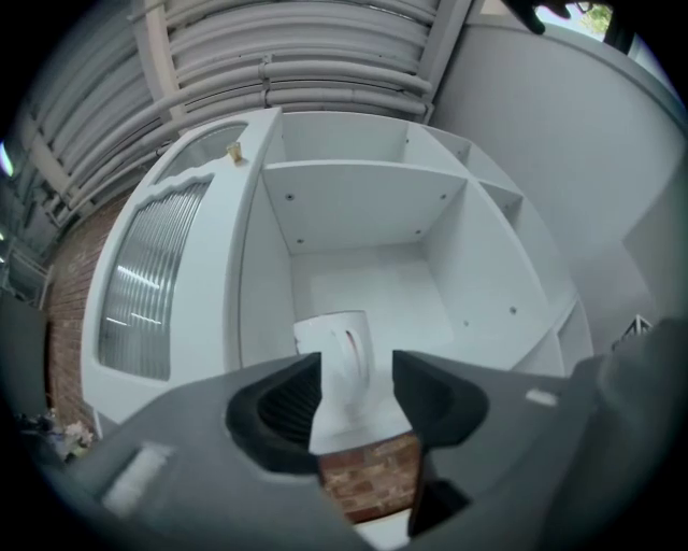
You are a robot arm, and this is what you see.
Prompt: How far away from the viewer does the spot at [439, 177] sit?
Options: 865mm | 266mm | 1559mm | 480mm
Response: 266mm

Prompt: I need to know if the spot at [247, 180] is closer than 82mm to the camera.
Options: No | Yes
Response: No

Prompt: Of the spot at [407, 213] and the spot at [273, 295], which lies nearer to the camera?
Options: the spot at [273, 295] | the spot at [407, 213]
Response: the spot at [273, 295]

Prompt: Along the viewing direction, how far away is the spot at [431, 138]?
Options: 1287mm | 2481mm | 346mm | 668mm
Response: 346mm

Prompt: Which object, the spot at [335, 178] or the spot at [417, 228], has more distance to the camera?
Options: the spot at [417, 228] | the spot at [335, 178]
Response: the spot at [417, 228]

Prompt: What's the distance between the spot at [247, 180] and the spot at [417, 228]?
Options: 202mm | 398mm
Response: 398mm

